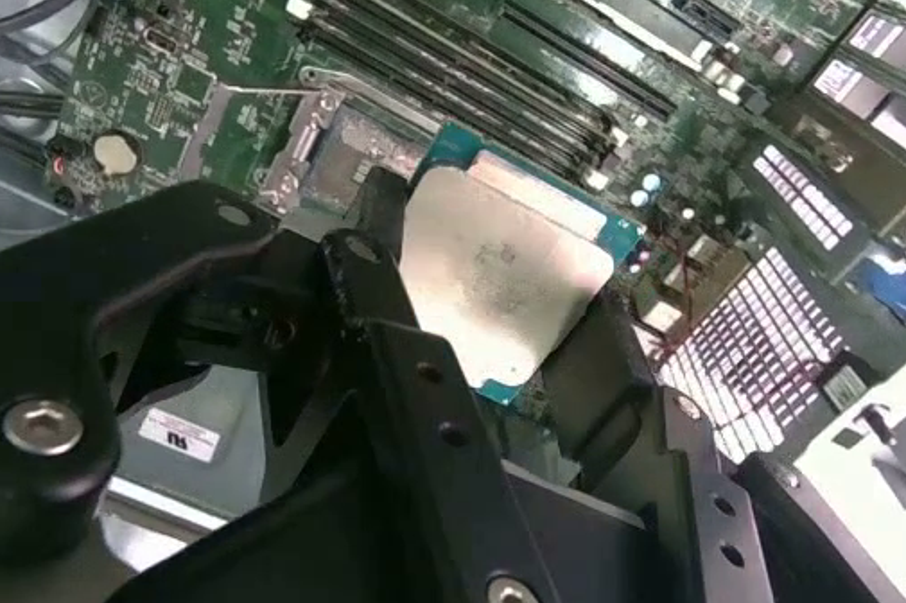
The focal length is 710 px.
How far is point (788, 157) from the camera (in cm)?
29.5
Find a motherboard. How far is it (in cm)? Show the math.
Location: (400, 4)
Endpoints: (83, 45), (833, 45)
Size in pixels = 833 - 83 = 750 px
True size ≈ 33.0 cm
Depth = focal length · true size / size in pixels = 710 · 33.0 / 750 = 31.2 cm
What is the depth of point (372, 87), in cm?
32.0
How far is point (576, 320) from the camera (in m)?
0.147
